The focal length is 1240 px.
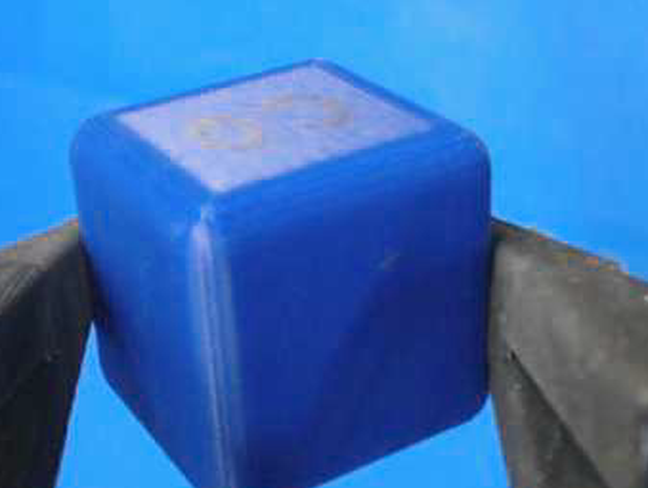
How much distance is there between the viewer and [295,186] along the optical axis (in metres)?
0.126

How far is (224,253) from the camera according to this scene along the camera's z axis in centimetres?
12.2

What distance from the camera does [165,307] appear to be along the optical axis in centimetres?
13.3

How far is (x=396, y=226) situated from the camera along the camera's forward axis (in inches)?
5.24

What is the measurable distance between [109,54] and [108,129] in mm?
399

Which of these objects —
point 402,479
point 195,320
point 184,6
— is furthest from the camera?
point 184,6

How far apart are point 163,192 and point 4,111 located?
39.2cm

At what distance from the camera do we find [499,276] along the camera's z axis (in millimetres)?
141

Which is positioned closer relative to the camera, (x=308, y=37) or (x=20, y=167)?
(x=20, y=167)

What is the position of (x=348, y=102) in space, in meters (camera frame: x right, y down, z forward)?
(0.003, -0.017, 0.149)

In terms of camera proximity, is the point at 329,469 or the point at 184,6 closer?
the point at 329,469

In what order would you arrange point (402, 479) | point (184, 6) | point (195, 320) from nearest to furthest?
point (195, 320) < point (402, 479) < point (184, 6)

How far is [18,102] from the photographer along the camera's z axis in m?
0.505

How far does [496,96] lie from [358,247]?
1.460 ft

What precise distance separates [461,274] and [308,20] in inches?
17.35

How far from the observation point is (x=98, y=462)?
1.407 ft

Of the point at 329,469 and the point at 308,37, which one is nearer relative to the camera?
the point at 329,469

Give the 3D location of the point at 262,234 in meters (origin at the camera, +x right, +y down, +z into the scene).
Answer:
(-0.006, -0.001, 0.124)

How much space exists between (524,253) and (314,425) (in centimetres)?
3.0

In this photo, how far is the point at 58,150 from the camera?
1.630 ft

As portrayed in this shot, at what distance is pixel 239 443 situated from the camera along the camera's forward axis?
0.133m

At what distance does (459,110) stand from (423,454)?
0.554 feet

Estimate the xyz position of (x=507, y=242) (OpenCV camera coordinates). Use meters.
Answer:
(0.021, 0.000, 0.141)
